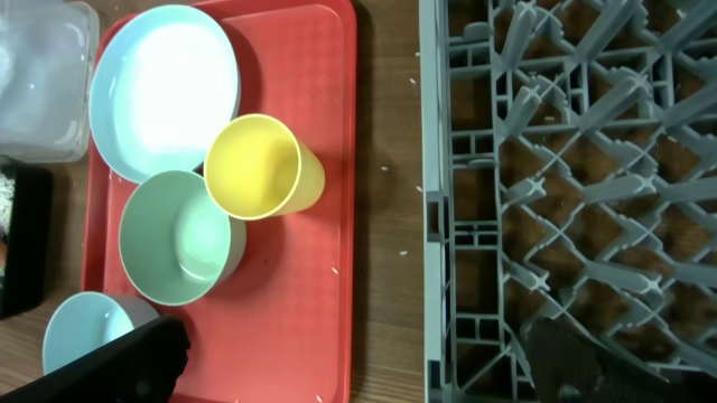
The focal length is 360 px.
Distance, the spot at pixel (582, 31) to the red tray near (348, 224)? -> Close to 238 millimetres.
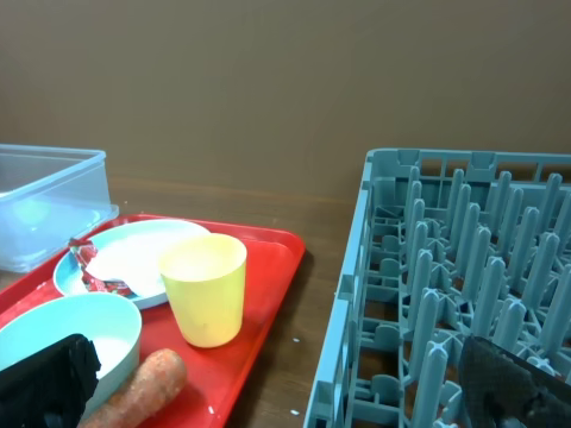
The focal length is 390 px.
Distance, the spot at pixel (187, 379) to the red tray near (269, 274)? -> Close to 161 millimetres.
